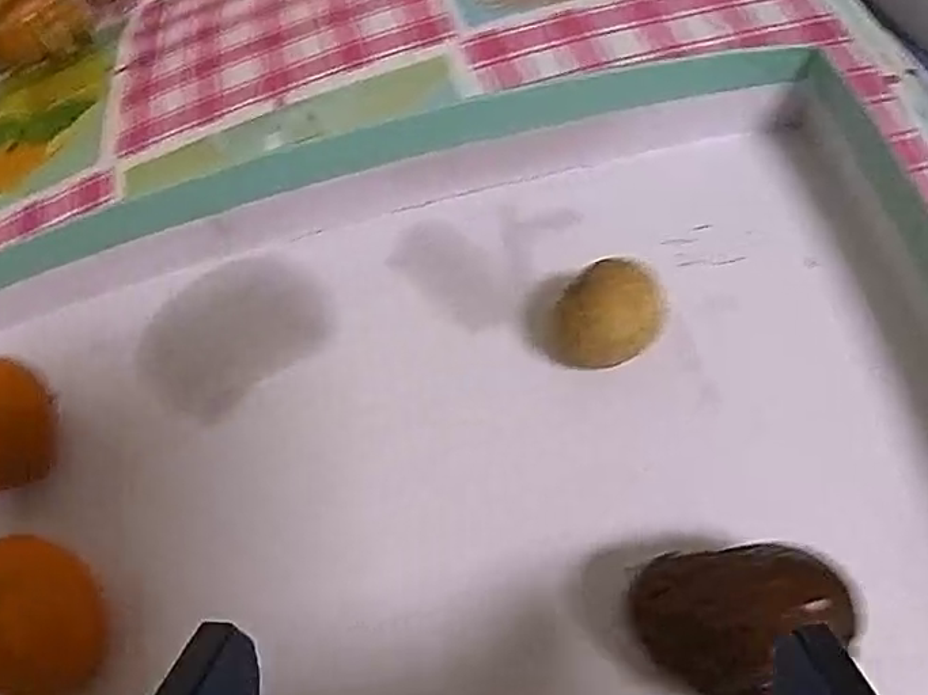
> If a robot asked for the rightmost of the worktop at (296, 29) and the dark fruit at (738, 622) picked the worktop at (296, 29), did it make a mistake?
yes
> To make the centring error on the plastic box at (38, 22) worse, should the camera be rotated right or left?
right
> Scrolling through this picture from its upper end, which of the dark fruit at (738, 622) or the worktop at (296, 29) do you come across first?
the worktop
> Towing the small round fruit at (612, 314) and the worktop at (296, 29) away from the lens together, is the worktop at (296, 29) the trailing one?
no
> If the camera pans left, will the small round fruit at (612, 314) drift toward the middle of the frame?
no
> Using a depth slice that isolates whichever of the small round fruit at (612, 314) and the worktop at (296, 29) is nearer, would the slice contain the worktop at (296, 29)?
no
